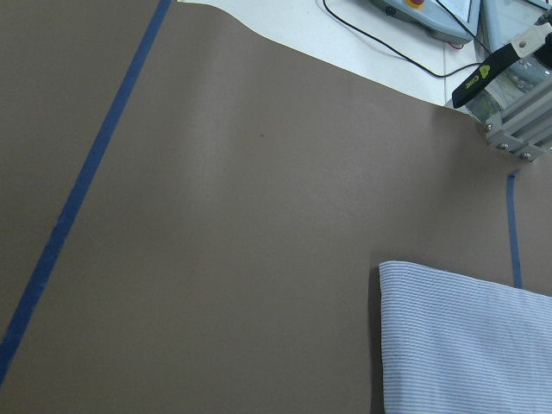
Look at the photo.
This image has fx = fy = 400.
Question: What's the additional depth of the spot at pixel 281,81 compared with the spot at pixel 207,232?
Options: 83 mm | 55 mm
Answer: 83 mm

Question: Could you tell me how far apart the spot at pixel 539,130 and the spot at pixel 6,90 really are?
Options: 490 mm | 716 mm | 336 mm
Answer: 490 mm

Question: Distance from camera to the spot at pixel 30,295: does it exceed 500 mm?
Options: No | Yes
Answer: No

